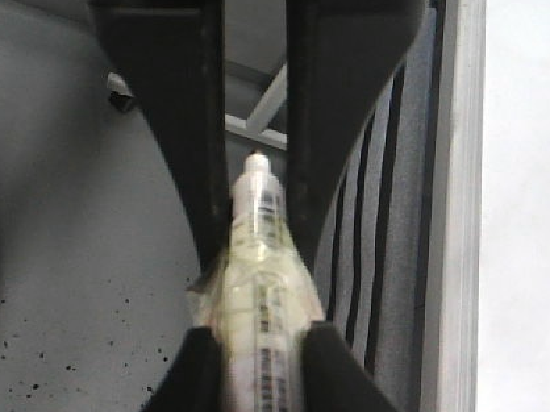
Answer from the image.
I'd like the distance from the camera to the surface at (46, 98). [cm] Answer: 121.9 cm from the camera.
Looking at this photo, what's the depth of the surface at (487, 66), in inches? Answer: That's 16.2 in.
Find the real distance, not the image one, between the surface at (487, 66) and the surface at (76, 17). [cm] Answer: The distance is about 104.1 cm.
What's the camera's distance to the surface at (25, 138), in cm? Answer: 117.6 cm.
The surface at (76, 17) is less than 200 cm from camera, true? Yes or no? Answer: yes
